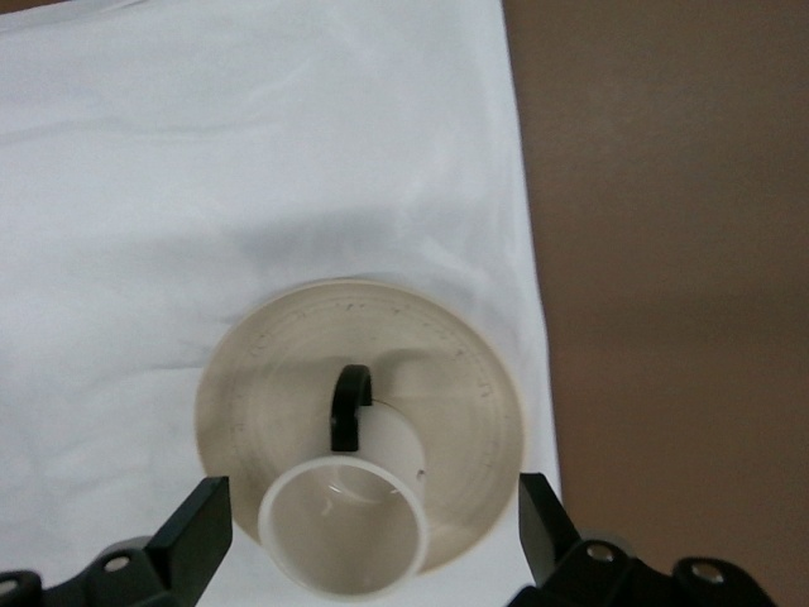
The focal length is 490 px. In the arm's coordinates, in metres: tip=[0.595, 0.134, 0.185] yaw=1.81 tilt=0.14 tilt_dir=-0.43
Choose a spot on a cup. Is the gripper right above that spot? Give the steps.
Cup: pixel (344, 525)
Spot straight below the gripper: (411, 336)
Gap right in the picture ≈ -0.047 m
Gap up in the picture ≈ -0.133 m
Picture right, in the arm's axes = (cos(yaw), sin(yaw)) = (cos(1.81), sin(1.81)) = (-0.237, 0.972)
Picture up, in the arm's axes = (-sin(yaw), cos(yaw)) = (-0.972, -0.237)
Move = gap right × picture right + gap up × picture up = -0.047 × (-0.237, 0.972) + (-0.133) × (-0.972, -0.237) = (0.140, -0.014) m
Goal = tip + move = (0.595, 0.134) + (0.140, -0.014) = (0.735, 0.120) m
Length of the move = √(0.140² + (-0.014)²) = 0.141 m
Lined up (within 0.02 m)? 0.141 ≥ 0.02, so no
